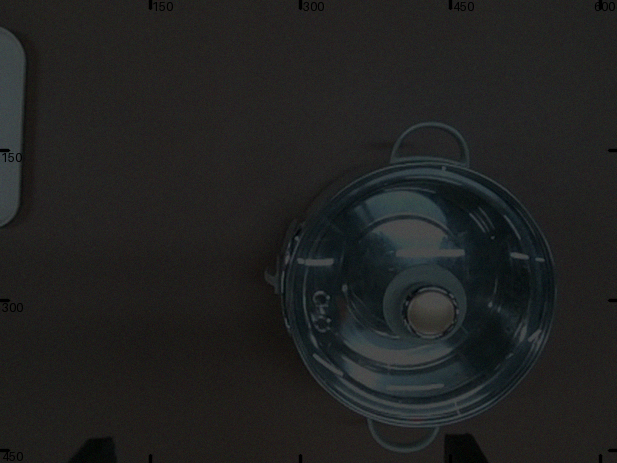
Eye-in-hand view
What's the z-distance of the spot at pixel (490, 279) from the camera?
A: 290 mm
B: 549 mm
B
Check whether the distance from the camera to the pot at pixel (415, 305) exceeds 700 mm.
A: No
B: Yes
A
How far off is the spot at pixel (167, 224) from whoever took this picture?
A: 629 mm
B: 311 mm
A
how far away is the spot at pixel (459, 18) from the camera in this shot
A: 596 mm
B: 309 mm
A
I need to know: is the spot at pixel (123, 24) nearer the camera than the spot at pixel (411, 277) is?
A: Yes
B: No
B
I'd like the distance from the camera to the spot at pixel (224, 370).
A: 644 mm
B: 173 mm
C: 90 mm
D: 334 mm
A
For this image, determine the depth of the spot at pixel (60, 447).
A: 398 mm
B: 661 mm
B
